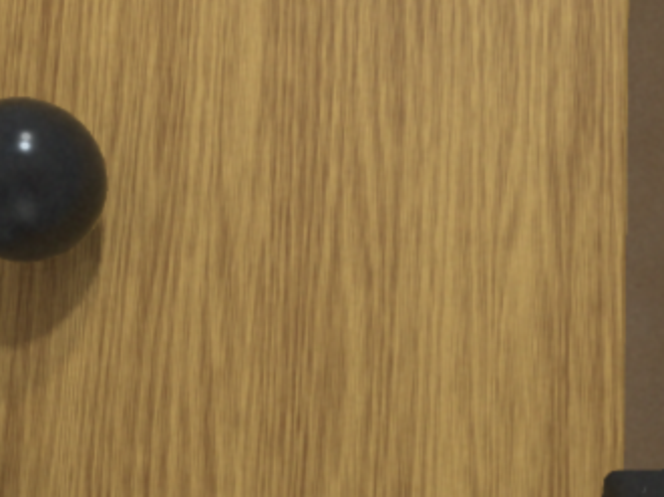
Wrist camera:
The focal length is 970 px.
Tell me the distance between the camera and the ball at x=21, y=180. 30.9 cm
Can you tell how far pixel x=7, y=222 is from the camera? 31.2 cm
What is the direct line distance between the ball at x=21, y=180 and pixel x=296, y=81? 11.3 cm
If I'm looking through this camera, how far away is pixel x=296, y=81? 37.0 cm
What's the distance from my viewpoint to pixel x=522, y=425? 34.4 cm
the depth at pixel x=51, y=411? 34.9 cm
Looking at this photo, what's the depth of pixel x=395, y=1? 37.5 cm
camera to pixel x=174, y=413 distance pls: 34.8 cm
